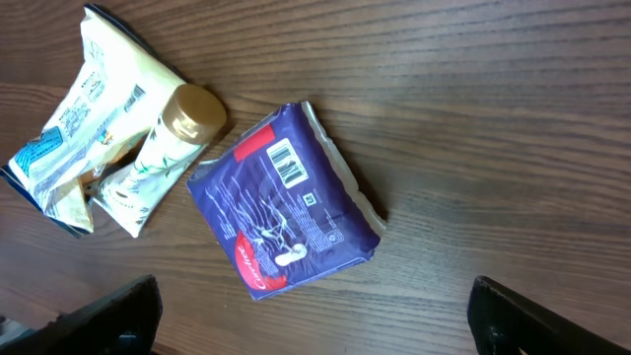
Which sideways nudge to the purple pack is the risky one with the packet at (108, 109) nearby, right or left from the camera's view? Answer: left
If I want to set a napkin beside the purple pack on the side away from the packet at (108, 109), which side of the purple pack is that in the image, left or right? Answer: right
